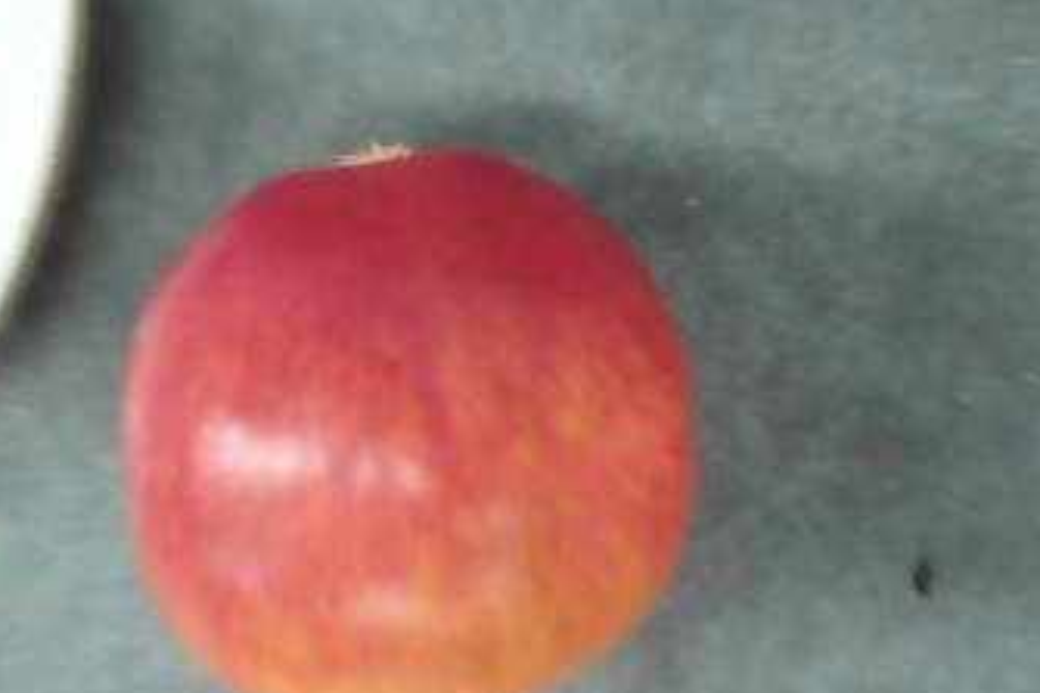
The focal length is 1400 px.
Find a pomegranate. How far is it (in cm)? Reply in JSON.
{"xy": [405, 421], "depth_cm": 15.8}
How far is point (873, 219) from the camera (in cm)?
22.0
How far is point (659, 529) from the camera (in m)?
0.18
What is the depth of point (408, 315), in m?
0.16
